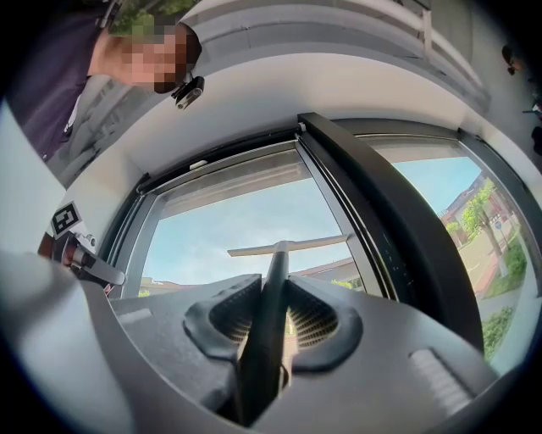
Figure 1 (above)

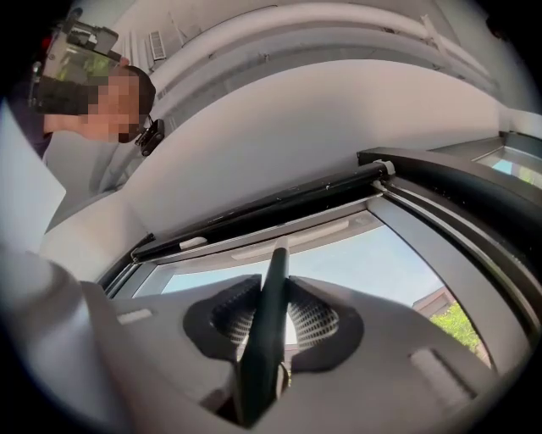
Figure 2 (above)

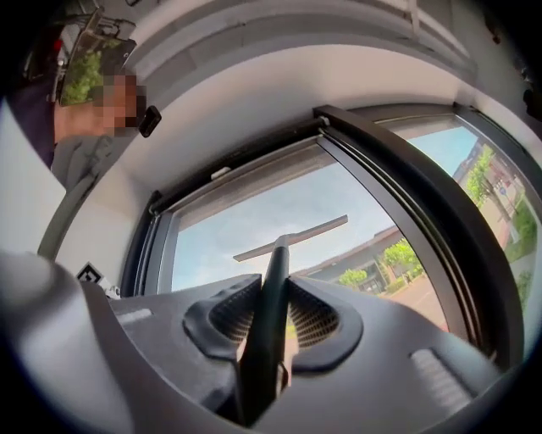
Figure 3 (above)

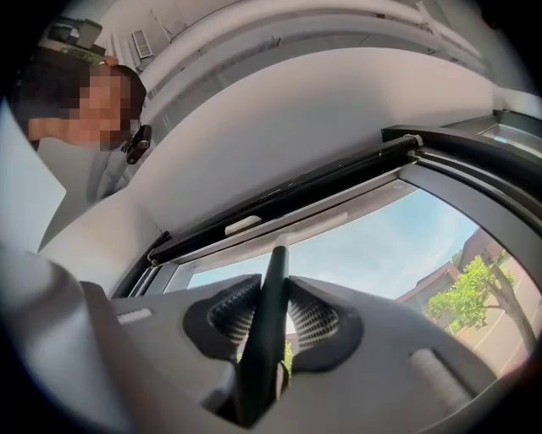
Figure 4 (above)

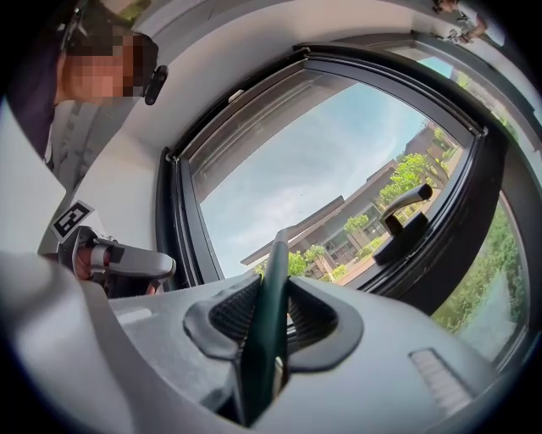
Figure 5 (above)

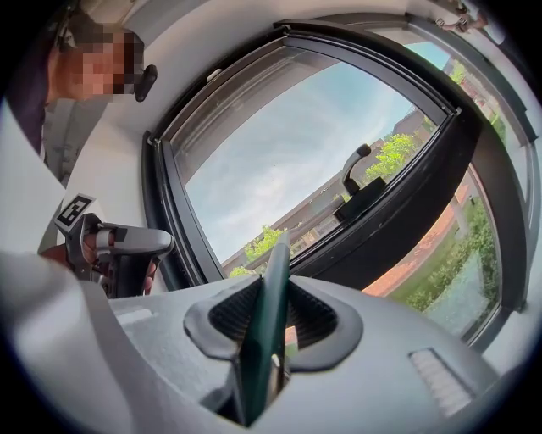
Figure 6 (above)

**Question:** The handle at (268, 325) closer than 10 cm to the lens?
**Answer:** yes

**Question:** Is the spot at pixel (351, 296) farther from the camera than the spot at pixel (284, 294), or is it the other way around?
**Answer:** spot at pixel (284, 294)

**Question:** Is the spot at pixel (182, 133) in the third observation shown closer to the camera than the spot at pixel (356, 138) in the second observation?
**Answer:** no

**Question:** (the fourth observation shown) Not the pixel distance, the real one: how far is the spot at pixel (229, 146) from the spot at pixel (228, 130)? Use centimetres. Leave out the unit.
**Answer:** 3.5

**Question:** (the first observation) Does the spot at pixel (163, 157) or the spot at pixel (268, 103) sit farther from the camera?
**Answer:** spot at pixel (163, 157)

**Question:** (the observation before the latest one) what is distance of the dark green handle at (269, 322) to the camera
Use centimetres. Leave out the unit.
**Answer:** 7.0

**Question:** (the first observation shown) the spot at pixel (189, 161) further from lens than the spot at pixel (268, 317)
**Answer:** yes

